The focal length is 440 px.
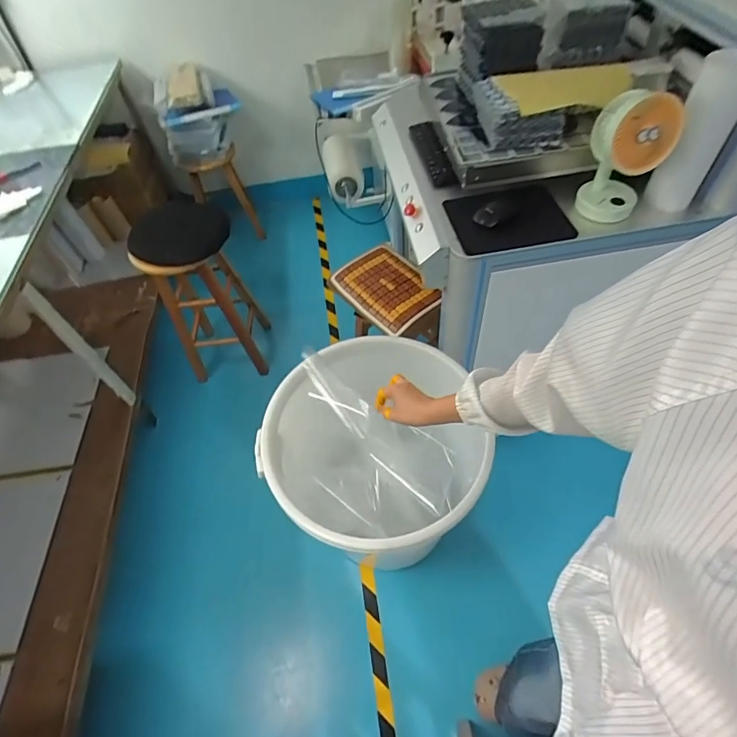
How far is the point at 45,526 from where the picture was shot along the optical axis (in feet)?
7.15

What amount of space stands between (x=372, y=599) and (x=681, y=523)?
1209mm

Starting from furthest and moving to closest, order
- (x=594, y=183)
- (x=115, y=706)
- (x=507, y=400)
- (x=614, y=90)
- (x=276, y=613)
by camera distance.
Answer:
(x=276, y=613) → (x=115, y=706) → (x=614, y=90) → (x=594, y=183) → (x=507, y=400)

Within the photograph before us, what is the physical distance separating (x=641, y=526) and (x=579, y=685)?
287 millimetres

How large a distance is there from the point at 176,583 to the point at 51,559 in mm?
356

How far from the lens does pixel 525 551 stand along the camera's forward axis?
1.35 m

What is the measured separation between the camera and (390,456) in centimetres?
106.3

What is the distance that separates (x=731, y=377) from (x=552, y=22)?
1.07m

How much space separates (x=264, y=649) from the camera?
52.46 inches

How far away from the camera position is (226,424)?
169.2 centimetres

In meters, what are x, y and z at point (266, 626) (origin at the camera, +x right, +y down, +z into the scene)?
(-0.323, 0.814, 1.375)

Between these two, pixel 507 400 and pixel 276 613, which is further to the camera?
pixel 276 613

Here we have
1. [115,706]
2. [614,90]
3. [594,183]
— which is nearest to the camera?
[594,183]

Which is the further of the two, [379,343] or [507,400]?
[379,343]

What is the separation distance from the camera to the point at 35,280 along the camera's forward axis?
1741 millimetres

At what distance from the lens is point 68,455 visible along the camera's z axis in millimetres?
1431

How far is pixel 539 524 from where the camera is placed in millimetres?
1361

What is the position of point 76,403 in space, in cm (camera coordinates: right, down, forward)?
(-101.4, 12.2, 151.1)

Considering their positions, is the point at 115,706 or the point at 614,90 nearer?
the point at 614,90

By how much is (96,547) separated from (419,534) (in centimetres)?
107.7

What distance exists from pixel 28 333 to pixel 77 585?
0.95 m

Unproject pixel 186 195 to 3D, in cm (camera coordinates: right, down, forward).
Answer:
(-91.0, -86.4, 218.1)

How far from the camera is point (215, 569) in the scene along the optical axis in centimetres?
143.0
